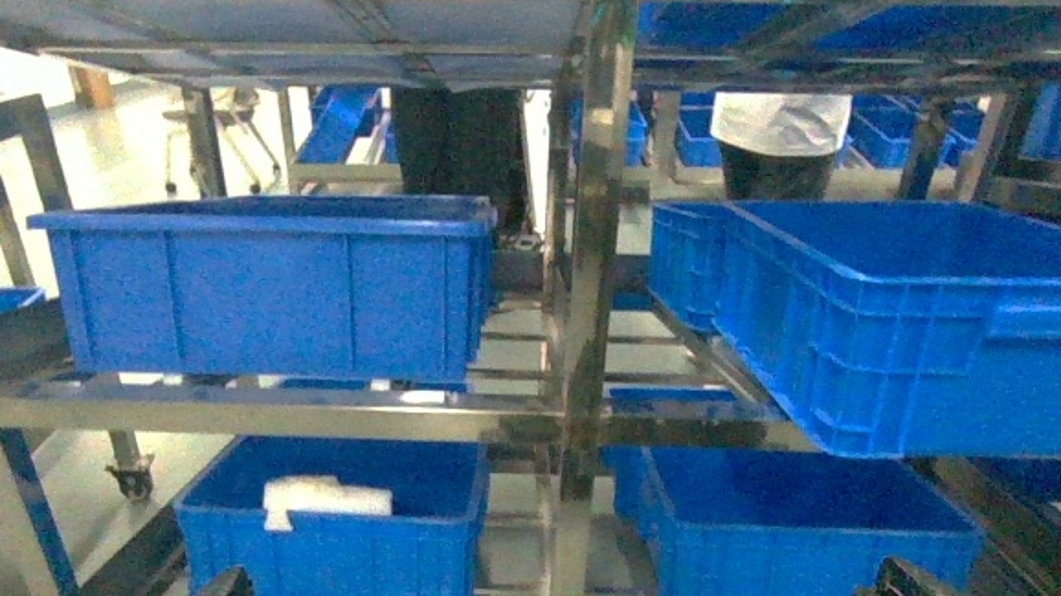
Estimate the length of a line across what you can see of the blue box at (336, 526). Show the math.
Physical span ≈ 42.1 cm
Opposite edges: (178, 519), (479, 533)
Apparent span = sqrt((479 - 178)^2 + (533 - 519)^2) = 301 px
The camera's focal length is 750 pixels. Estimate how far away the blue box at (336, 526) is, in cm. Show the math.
Distance = focal length * physical span / apparent span = 750 * 42.1 / 301 = 104.9 cm
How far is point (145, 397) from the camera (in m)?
0.81
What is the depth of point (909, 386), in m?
0.63
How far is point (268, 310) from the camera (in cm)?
79.5
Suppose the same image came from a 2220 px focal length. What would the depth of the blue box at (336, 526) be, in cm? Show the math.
Distance = focal length * physical span / apparent span = 2220 * 42.1 / 301 = 310.5 cm
